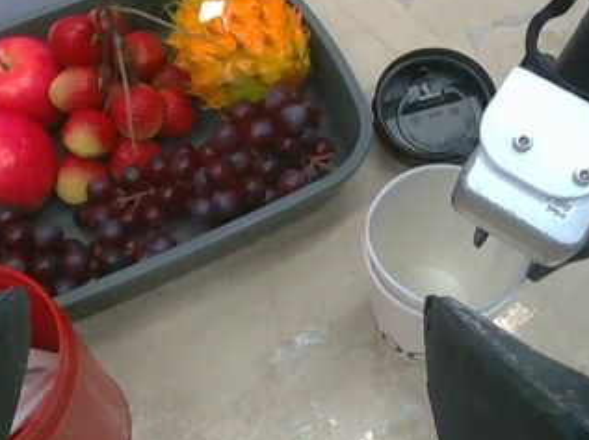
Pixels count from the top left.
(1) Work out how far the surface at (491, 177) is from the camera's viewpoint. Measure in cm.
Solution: 22.1 cm
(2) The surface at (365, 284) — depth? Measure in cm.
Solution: 51.8 cm
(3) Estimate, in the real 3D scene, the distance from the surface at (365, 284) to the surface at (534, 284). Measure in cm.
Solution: 11.8 cm
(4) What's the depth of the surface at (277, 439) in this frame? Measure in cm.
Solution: 46.8 cm
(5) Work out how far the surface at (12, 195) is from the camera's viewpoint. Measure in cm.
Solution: 49.7 cm
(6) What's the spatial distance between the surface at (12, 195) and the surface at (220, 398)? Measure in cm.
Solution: 20.0 cm
